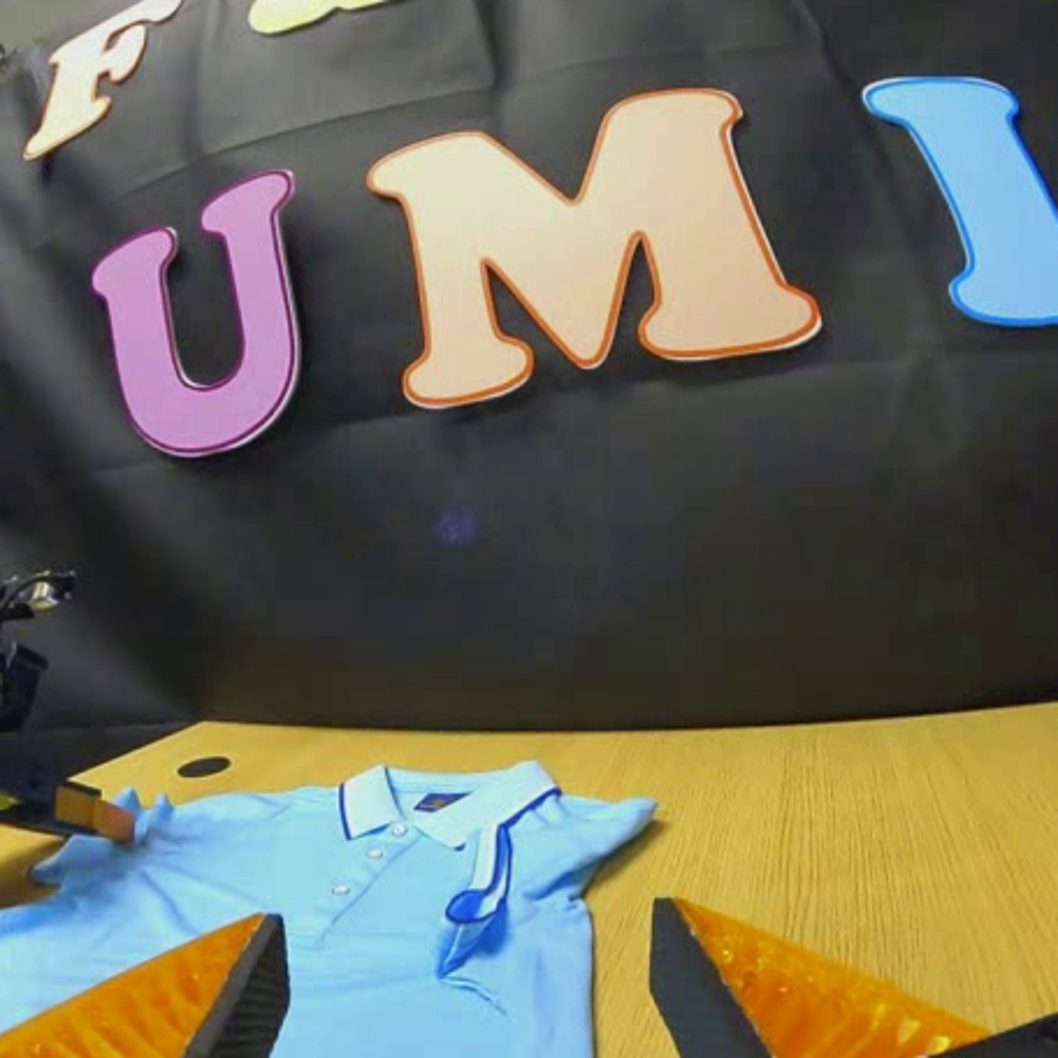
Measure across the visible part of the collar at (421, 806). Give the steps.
True span ≈ 14.5 cm
Edges: (342, 809), (534, 803)
Span in the image = √((534 - 342)² + (809 - 803)²) = 192 px
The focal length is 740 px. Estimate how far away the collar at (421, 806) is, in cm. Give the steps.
Distance = focal length × true span / span in the image = 740 × 14.5 / 192 = 55.9 cm
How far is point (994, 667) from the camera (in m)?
0.52
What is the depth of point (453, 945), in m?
0.32
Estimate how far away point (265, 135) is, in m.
0.64
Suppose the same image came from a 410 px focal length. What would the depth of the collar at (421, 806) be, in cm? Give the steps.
Distance = focal length × true span / span in the image = 410 × 14.5 / 192 = 31.0 cm
